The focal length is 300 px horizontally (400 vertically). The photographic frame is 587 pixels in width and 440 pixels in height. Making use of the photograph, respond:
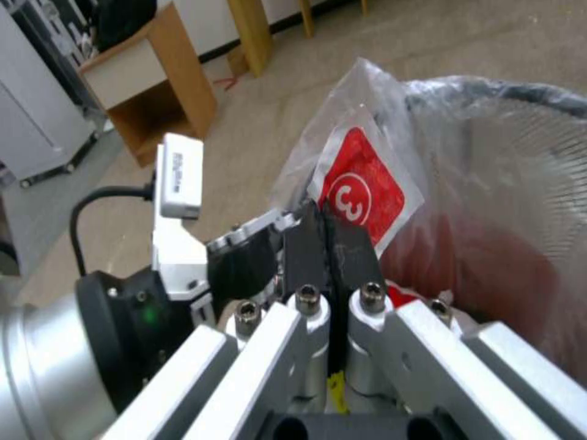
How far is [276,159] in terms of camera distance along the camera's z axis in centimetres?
121.9

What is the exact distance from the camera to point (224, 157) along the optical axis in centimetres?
141.5

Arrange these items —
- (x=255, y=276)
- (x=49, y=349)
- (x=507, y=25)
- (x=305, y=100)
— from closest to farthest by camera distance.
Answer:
1. (x=49, y=349)
2. (x=255, y=276)
3. (x=507, y=25)
4. (x=305, y=100)

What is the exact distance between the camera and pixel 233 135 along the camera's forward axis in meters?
1.506

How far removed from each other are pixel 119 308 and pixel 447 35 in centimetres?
143.3

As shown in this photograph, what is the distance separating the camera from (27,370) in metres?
0.133

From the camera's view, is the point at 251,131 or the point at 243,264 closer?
the point at 243,264

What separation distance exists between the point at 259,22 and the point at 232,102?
39.6cm

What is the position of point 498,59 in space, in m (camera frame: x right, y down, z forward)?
(0.697, -0.416, 1.019)

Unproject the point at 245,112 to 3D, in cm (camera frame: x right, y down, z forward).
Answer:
(-26.3, -43.8, 160.0)

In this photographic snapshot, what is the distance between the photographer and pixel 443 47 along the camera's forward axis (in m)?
1.193

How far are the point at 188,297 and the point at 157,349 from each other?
1.03 inches

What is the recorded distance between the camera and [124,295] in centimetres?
16.0

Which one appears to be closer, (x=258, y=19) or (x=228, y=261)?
(x=228, y=261)

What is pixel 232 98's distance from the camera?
1.782 metres

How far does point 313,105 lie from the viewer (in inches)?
53.27

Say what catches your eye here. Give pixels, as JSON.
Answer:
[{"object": "red wrapper", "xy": [361, 192]}]

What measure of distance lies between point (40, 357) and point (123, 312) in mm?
36
